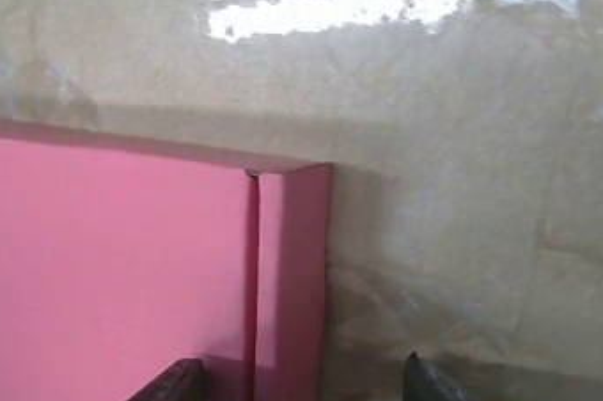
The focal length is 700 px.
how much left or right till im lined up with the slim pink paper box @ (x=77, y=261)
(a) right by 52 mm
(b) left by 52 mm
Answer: (b) left by 52 mm
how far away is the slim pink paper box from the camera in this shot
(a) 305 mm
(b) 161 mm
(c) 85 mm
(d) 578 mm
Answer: (b) 161 mm
